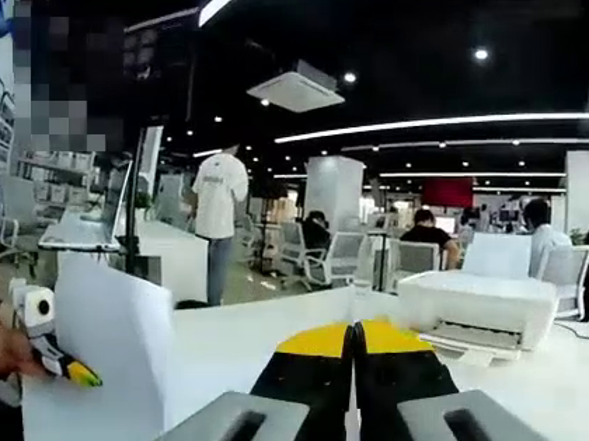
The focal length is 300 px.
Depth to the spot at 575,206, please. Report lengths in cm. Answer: 318.8 cm
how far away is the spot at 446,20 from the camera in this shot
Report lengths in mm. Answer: 1963 mm
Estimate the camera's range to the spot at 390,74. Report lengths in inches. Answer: 122.7 in
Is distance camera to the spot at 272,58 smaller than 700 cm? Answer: yep
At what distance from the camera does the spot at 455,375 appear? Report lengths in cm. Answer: 45.3 cm
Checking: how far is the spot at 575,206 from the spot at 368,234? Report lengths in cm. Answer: 369.9 cm
